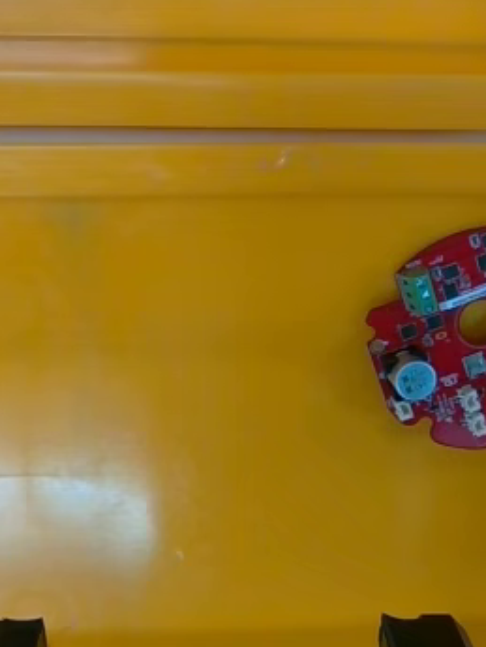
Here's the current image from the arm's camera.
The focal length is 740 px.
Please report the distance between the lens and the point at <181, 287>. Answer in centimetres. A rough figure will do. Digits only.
29
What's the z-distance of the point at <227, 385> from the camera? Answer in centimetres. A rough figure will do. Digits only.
31
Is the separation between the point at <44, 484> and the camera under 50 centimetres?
yes
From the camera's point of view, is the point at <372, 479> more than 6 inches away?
yes
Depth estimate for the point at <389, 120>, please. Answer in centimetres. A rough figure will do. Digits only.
20
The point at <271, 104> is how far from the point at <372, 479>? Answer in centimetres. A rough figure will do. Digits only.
19
